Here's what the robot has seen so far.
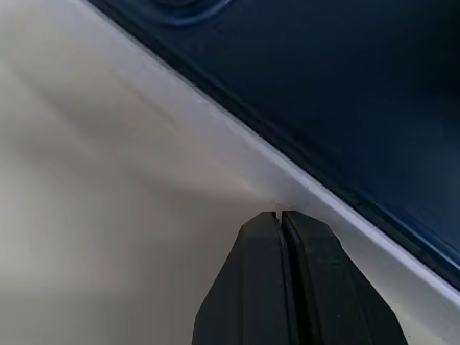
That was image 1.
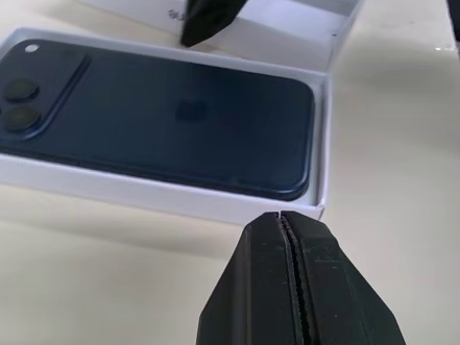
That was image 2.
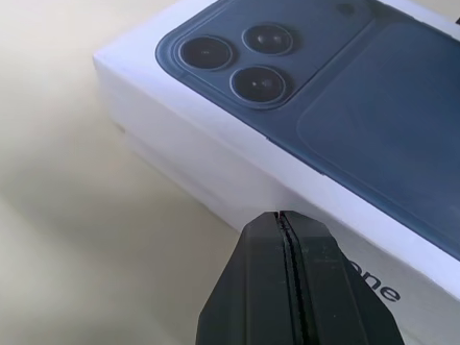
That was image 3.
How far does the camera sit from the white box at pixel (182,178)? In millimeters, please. 127
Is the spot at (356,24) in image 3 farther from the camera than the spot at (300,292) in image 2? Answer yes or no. Yes.
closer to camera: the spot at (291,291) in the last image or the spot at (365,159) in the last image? spot at (291,291) in the last image
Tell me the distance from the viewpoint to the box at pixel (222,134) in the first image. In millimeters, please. 95
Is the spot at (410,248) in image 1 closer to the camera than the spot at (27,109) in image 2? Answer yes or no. Yes.
